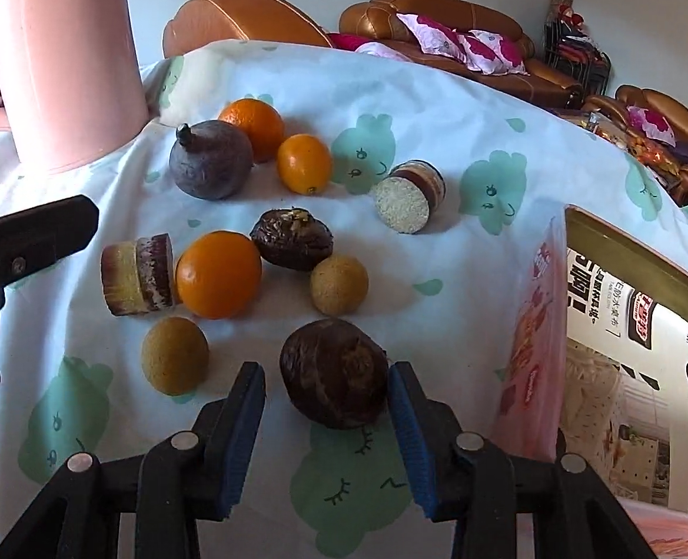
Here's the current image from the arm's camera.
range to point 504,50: 2247 millimeters.
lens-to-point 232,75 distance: 254 millimeters.
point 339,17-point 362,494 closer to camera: Point 362,494.
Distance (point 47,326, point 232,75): 235 millimeters.
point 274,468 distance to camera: 112 millimeters.
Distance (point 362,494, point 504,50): 3127 millimeters.
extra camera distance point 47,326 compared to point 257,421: 30 millimeters.
